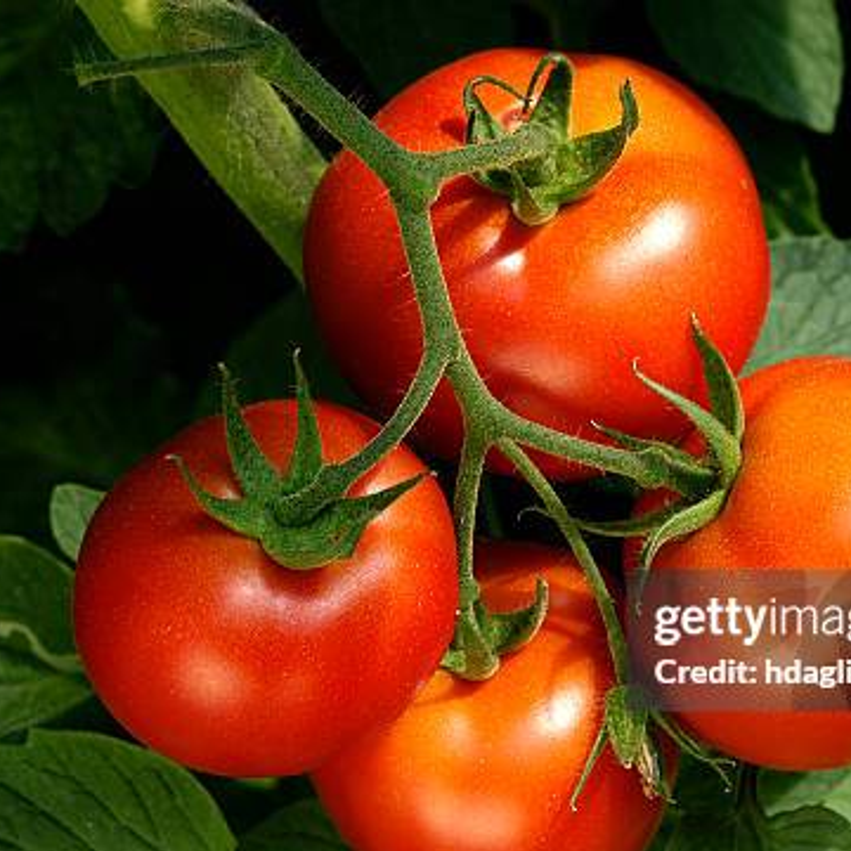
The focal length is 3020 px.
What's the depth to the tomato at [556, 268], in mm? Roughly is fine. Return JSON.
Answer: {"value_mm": 482}
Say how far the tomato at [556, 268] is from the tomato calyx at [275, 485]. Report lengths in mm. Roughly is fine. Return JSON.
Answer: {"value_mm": 62}
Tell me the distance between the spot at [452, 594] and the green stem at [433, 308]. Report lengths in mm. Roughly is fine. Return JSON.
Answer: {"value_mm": 46}
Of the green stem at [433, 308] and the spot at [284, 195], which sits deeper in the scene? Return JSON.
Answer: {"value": "spot at [284, 195]"}
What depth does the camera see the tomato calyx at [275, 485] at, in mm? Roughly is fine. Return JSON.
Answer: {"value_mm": 454}
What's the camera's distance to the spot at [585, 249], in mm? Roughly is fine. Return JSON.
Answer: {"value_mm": 482}
